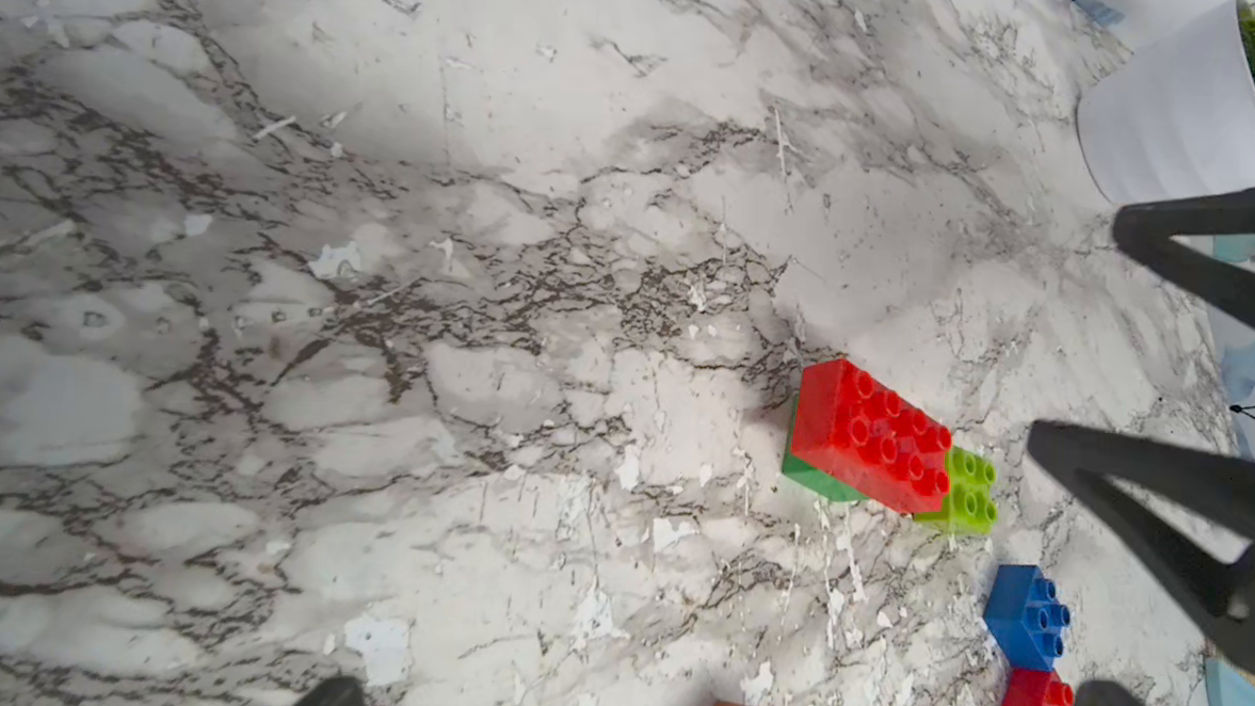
- Please say which way the blue brick at pixel (1027, 619) must be moved horizontally for it to be centred in this photo.
- left
- Without touching the camera, which way should the lime green brick at pixel (963, 525) be moved sideways so that it's centred horizontally in the frame?
- left
- Based on the photo, is the blue brick at pixel (1027, 619) too wide to grip with fingers that open to 19 millimetres? Return a boolean.
- true
